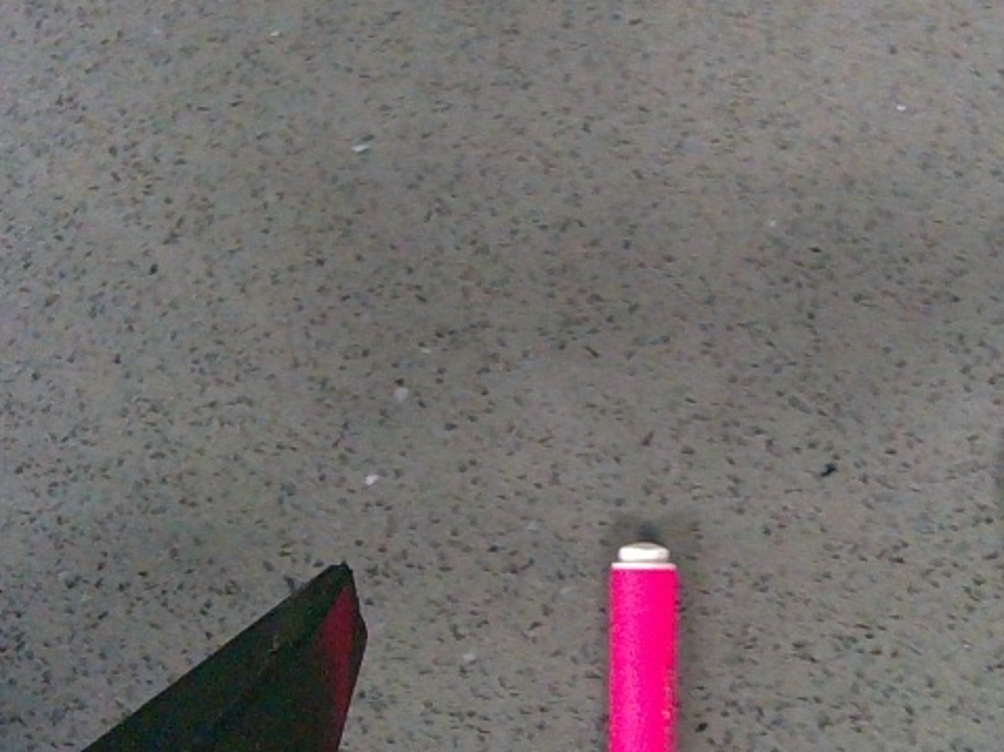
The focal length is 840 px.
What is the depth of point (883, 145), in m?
0.230
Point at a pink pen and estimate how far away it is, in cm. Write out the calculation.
Position in the image: (641, 721)
Edges: (607, 721), (674, 721)
Apparent size = 674 - 607 = 67 px
Actual size: about 1.6 cm
Depth = focal length * actual size / apparent size = 840 * 1.6 / 67 = 20.1 cm
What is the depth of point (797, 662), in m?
0.201
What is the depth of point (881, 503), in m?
0.208
